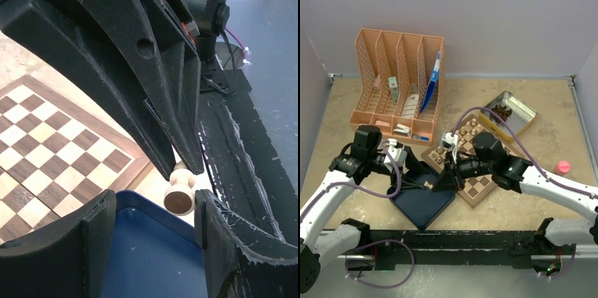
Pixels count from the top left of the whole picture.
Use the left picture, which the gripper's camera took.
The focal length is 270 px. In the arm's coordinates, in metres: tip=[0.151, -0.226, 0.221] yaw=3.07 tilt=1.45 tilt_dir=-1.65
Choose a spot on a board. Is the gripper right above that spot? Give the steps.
Board: at (29, 143)
Going straight down, the gripper lands at: (164, 274)
Error right in the image ≈ -0.198 m
Error up in the image ≈ 0.169 m
Image right, in the arm's axes = (cos(yaw), sin(yaw)) = (cos(3.07), sin(3.07)) = (-0.997, 0.072)
Image up, in the arm's axes = (-sin(yaw), cos(yaw)) = (-0.072, -0.997)
Move = error right · image right + error up · image up = -0.198 · (-0.997, 0.072) + 0.169 · (-0.072, -0.997) = (0.185, -0.183) m
Goal = tip + move = (0.151, -0.226) + (0.185, -0.183) = (0.336, -0.409) m
Distance to move = √(0.185² + (-0.183)²) = 0.260 m
Lined up (within 0.02 m)? 0.260 ≥ 0.02, so no
